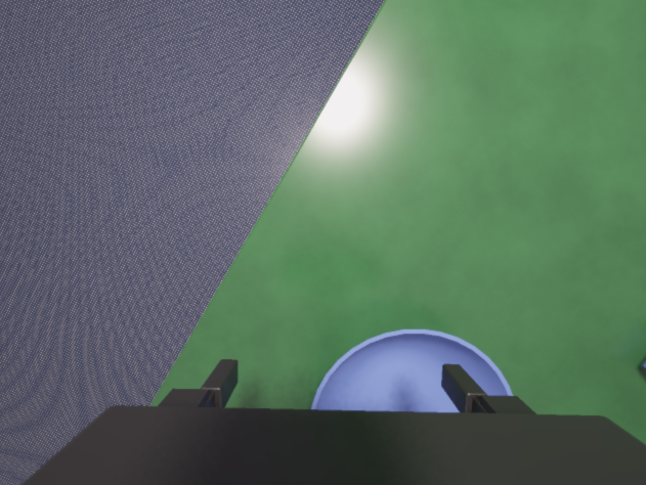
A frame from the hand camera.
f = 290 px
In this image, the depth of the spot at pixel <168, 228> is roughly 94.9 centimeters.
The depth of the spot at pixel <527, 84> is 22.8 centimeters.
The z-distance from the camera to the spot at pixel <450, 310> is 24.6 centimeters.
